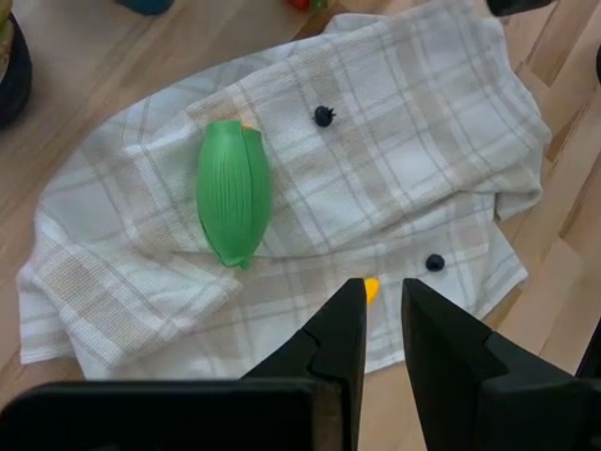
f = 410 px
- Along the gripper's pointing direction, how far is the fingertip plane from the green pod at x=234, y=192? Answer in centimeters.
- 13.6 centimeters along the approach axis.
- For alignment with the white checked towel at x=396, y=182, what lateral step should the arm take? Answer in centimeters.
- 2.4 centimeters right, roughly.
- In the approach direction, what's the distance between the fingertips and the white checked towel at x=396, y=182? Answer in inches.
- Estimated 8.8 inches.
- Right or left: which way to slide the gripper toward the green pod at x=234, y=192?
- For the green pod at x=234, y=192, it's left.
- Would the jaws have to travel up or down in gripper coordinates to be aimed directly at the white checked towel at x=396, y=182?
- It's down in the gripper's frame.
